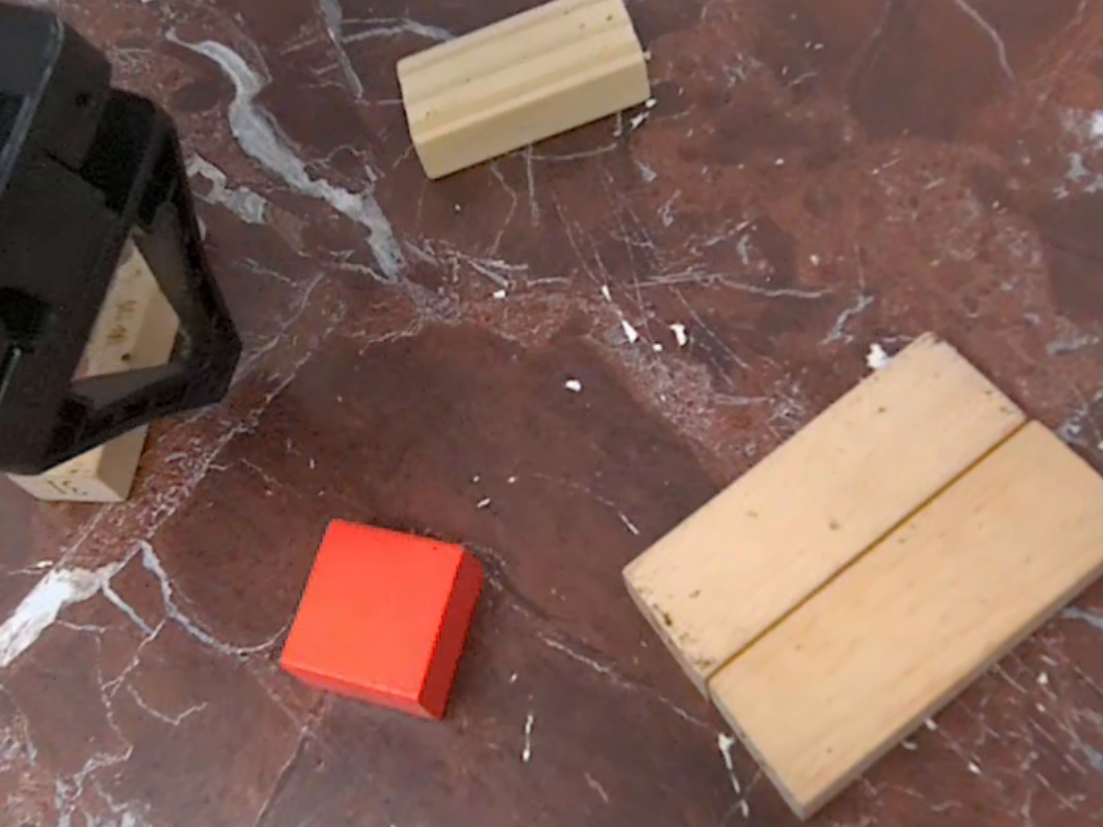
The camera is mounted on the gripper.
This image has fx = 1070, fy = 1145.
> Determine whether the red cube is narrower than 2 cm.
no
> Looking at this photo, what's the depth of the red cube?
~20.8 cm
